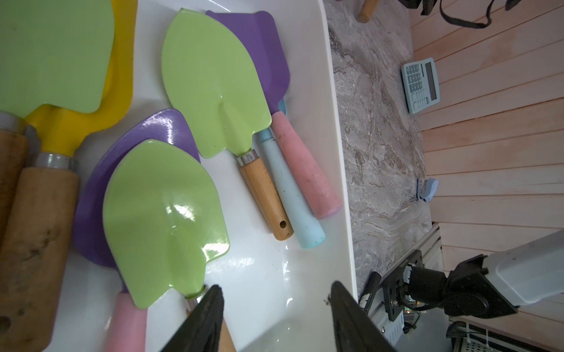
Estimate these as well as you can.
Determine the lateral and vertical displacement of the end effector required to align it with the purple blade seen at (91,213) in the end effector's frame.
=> 4.1 in to the left and 0.9 in up to line up with the purple blade seen at (91,213).
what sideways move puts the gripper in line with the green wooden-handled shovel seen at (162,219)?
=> Roughly 3.0 in to the left.
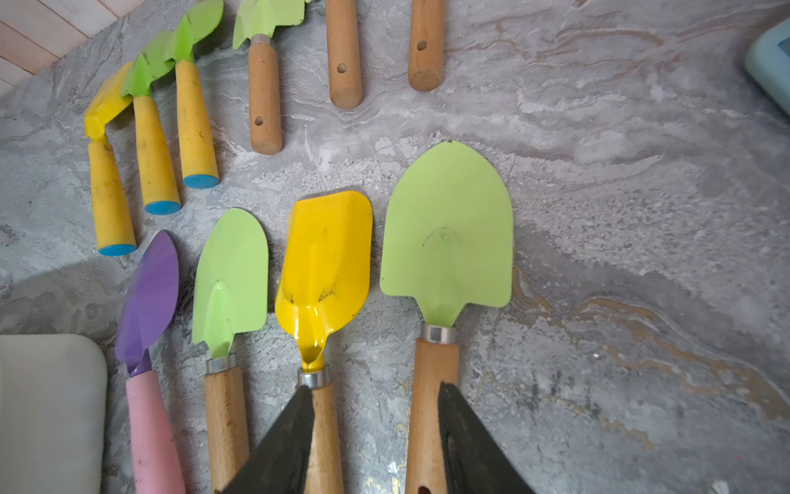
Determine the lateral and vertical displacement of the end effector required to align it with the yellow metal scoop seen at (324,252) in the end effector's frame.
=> 1.4 in to the left and 0.2 in up to line up with the yellow metal scoop seen at (324,252).
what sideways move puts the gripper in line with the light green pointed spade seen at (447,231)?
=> Roughly 1.5 in to the right.
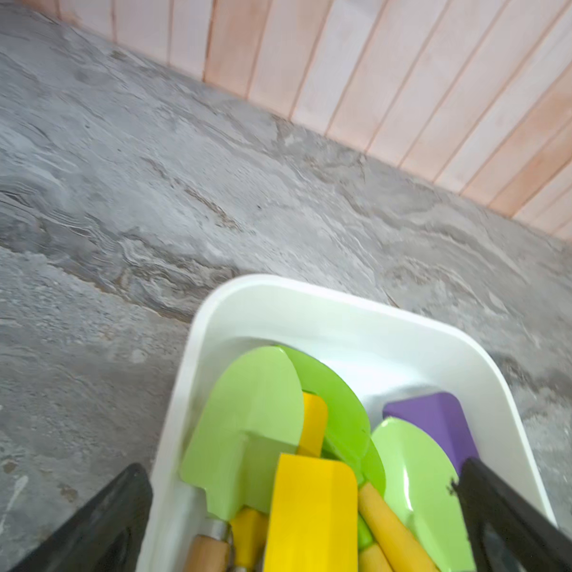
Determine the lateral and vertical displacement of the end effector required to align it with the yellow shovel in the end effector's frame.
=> 0.2 in to the right and 3.5 in down to line up with the yellow shovel.
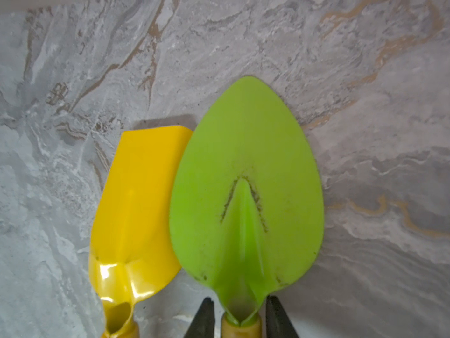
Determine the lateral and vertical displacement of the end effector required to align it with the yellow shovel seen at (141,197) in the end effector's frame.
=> 2.1 in to the left and 1.4 in up to line up with the yellow shovel seen at (141,197).
